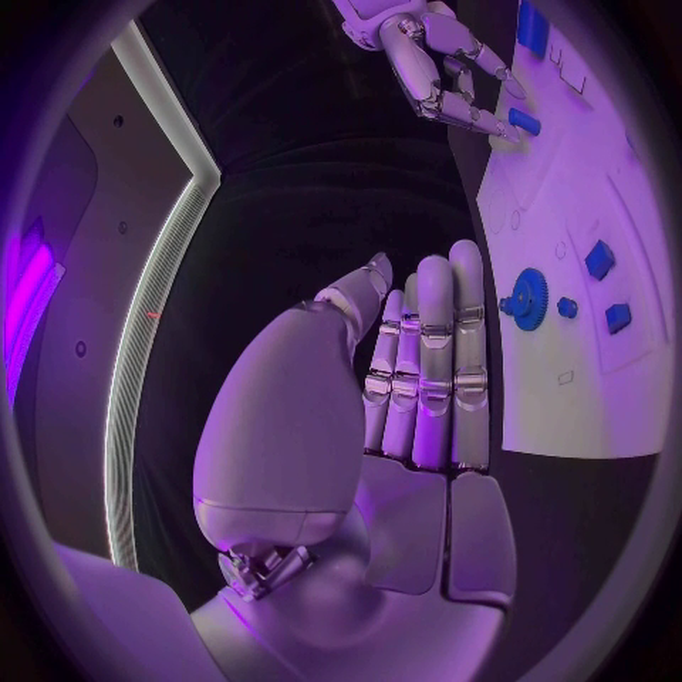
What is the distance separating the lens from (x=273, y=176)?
1.001 metres

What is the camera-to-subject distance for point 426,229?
2.054ft

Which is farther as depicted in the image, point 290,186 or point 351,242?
point 290,186

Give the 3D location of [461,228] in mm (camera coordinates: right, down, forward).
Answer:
(438, -338, 596)

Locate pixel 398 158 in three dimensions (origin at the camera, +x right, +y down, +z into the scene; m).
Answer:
(0.266, -0.712, 0.757)

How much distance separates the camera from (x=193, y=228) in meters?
1.206

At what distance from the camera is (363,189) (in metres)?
0.751

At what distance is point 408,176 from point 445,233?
303 millimetres

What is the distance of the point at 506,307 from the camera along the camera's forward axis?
7.94 inches

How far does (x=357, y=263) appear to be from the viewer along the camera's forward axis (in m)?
0.657

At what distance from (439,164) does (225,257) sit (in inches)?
45.91

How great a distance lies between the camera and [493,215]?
247 millimetres

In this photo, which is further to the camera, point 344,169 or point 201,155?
point 201,155

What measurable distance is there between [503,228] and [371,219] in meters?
0.549

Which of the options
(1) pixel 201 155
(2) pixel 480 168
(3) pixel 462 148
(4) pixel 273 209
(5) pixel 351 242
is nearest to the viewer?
(2) pixel 480 168

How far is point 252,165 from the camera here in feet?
3.847

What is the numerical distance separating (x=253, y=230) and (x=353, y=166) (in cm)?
57.5

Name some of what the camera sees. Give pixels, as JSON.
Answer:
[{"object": "board", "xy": [567, 382]}, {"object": "flat palm", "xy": [414, 412]}]
